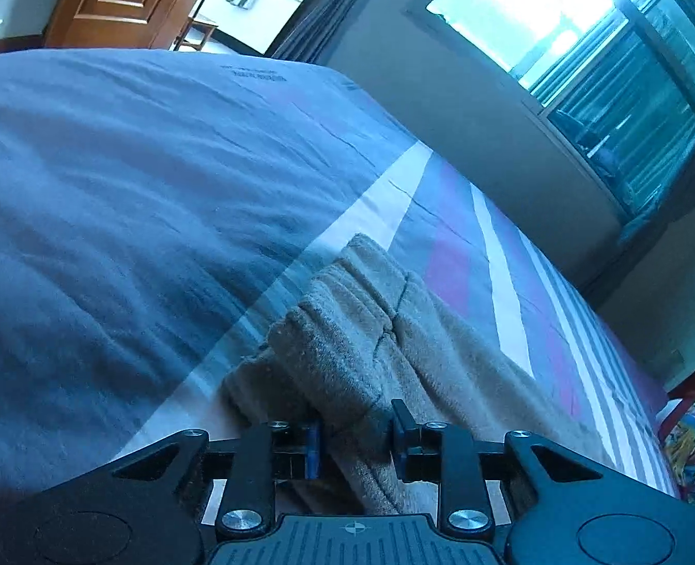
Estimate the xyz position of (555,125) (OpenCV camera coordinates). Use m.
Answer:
(1.052, -0.830, 1.670)

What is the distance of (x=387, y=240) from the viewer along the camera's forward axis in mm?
380

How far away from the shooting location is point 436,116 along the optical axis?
1.680m

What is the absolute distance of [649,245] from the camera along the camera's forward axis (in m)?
1.642

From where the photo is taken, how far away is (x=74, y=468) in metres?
0.092

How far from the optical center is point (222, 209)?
24.0cm

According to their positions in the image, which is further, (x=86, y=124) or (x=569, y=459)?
(x=86, y=124)

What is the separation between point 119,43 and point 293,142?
196.1 centimetres

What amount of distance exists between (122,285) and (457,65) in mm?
1851

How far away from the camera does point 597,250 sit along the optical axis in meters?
1.822

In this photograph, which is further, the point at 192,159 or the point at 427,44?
the point at 427,44

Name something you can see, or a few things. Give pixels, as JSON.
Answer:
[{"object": "window", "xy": [589, 25]}, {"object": "grey-beige fleece pants", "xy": [356, 330]}]

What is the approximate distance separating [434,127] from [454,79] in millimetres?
265

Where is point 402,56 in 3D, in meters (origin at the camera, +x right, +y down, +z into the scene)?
(0.245, -1.063, 1.581)

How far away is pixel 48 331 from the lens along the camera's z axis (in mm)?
114

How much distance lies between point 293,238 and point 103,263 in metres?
0.140

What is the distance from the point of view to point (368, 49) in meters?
1.582

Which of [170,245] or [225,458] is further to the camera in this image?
[170,245]
